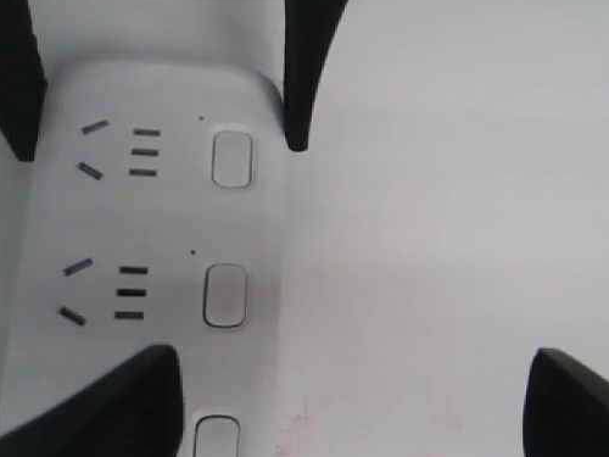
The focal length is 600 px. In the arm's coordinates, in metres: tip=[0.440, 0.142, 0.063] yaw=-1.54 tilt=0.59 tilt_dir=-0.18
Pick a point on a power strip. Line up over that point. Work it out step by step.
Power strip: at (151, 240)
Going straight down, the gripper lands at: (312, 405)
Offset right in the image ≈ -0.050 m
Offset up in the image ≈ 0.047 m
Image right, in the arm's axes = (cos(yaw), sin(yaw)) = (cos(-1.54), sin(-1.54)) = (0.031, -1.000)
Image up, in the arm's axes = (-sin(yaw), cos(yaw)) = (1.000, 0.031)
Move = offset right · image right + offset up · image up = -0.050 · (0.031, -1.000) + 0.047 · (1.000, 0.031) = (0.045, 0.051) m
New position = tip + move = (0.440, 0.142) + (0.045, 0.051) = (0.485, 0.193) m
Distance to move = √(0.045² + 0.051²) = 0.068 m
Lined up already (within 0.02 m)? 0.068 ≥ 0.02, so no
